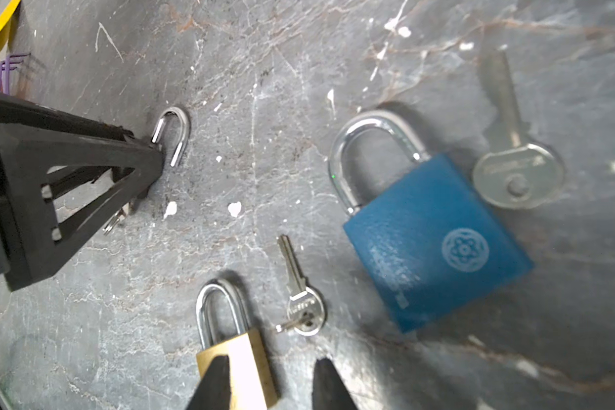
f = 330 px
Input: Moving leftward in the image from the brass padlock at [254, 397], is the gripper heading toward or away from the blue padlock at [435, 249]?
[A] toward
[B] away from
Output: B
Input: Which way, right or left, should the view swing so the shot moves off the brass padlock at [254, 397] and onto the small silver key at [521, 172]?
[A] right
[B] left
Output: A
Input: Does the blue padlock at [435, 249] fall inside the right half of the frame?
[A] yes
[B] no
Output: A
